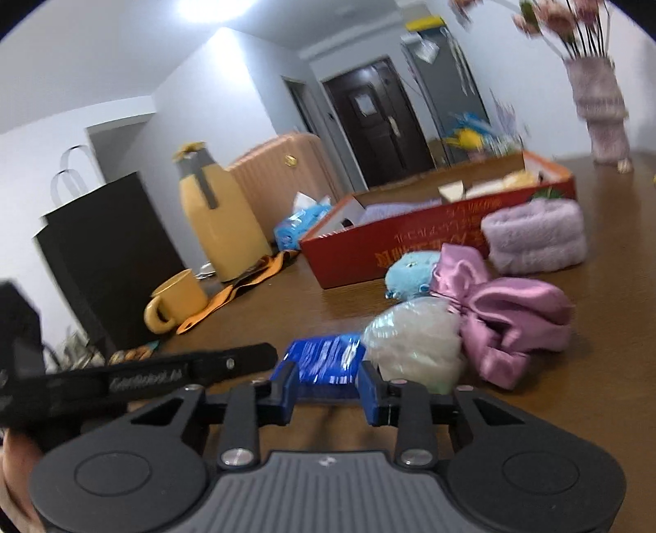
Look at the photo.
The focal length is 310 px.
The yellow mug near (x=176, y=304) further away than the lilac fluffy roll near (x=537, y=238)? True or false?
true
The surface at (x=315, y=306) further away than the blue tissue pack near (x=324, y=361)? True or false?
true
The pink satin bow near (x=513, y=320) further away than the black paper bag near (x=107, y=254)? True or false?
false
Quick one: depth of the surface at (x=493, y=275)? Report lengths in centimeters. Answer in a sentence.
The distance from the camera to the surface at (x=493, y=275) is 26.4 centimeters.
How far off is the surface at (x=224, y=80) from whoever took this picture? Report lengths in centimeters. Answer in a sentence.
The surface at (x=224, y=80) is at a depth of 238.3 centimeters.
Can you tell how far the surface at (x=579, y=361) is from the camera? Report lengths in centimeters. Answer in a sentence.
The range from the camera to the surface at (x=579, y=361) is 14.1 centimeters.
